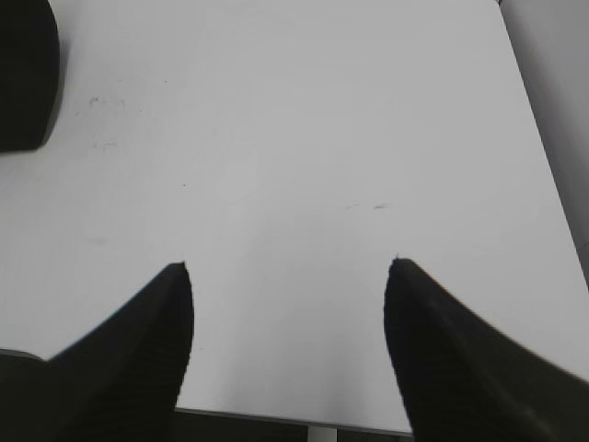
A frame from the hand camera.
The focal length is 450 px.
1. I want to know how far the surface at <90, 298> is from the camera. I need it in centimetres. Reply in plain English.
Relative to the camera, the surface at <90, 298> sits at a depth of 31.5 centimetres.
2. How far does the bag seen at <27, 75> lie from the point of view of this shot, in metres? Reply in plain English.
From the viewpoint of this photo, the bag seen at <27, 75> is 0.355 metres away.
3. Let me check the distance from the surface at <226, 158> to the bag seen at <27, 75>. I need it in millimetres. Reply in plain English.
The distance separating the surface at <226, 158> and the bag seen at <27, 75> is roughly 166 millimetres.
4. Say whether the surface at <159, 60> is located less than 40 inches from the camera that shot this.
Yes.
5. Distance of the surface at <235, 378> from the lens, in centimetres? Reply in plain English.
In this image, the depth of the surface at <235, 378> is roughly 29.6 centimetres.
